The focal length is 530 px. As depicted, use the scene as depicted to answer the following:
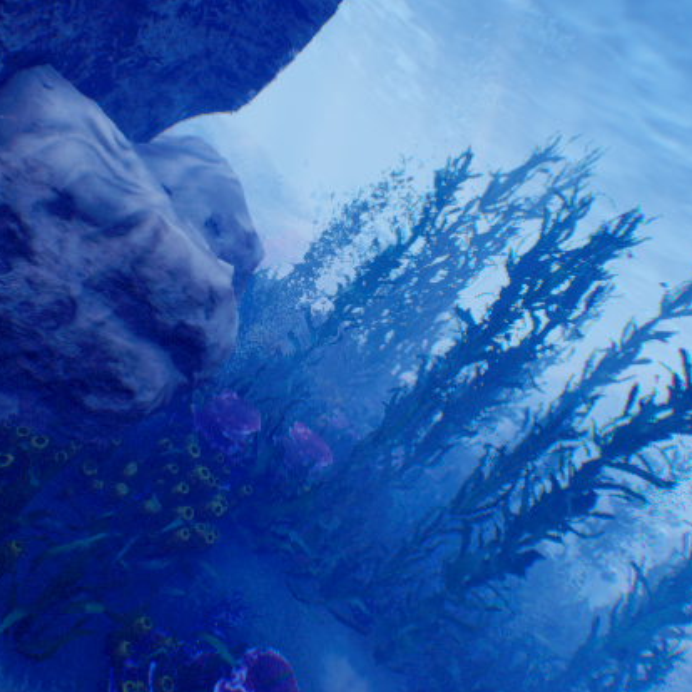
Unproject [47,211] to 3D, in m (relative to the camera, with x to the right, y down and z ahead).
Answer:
(-2.63, -1.18, 4.32)

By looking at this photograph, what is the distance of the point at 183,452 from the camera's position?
6.36 metres

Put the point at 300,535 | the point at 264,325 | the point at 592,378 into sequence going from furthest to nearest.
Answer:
the point at 264,325
the point at 592,378
the point at 300,535

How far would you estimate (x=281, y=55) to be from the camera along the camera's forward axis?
6.91 m

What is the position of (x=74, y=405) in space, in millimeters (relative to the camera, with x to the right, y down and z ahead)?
(-2854, 608, 5401)

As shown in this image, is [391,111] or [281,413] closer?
[281,413]

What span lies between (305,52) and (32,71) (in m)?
58.2

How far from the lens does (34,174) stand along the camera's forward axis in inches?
165

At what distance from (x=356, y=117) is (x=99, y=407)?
70508 mm

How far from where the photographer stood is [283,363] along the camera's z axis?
32.3 feet

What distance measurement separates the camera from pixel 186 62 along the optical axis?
252 inches

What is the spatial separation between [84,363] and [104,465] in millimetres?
1432

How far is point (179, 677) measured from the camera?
518cm

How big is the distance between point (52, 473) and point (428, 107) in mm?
38326

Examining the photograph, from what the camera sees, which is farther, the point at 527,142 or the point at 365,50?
the point at 365,50

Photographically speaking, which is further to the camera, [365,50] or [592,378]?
[365,50]

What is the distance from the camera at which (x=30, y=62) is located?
168 inches

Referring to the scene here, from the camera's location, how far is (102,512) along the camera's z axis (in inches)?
207

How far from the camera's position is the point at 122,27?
16.3ft

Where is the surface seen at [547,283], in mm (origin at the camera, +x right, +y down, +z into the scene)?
(2529, -852, 7169)

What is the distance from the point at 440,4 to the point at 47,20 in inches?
855

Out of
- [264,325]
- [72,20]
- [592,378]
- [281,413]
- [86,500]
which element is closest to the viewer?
[72,20]

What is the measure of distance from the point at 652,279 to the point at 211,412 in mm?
34646
